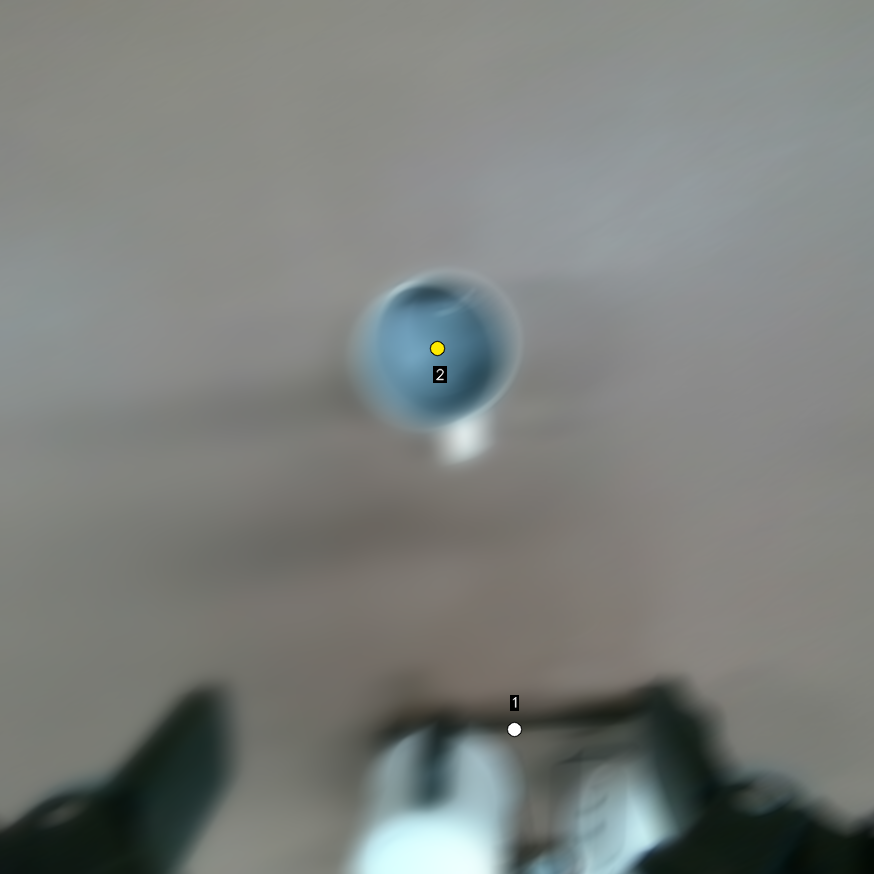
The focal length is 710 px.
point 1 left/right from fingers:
Right 39 mm
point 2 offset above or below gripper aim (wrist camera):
Up 84 mm
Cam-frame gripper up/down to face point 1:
Down
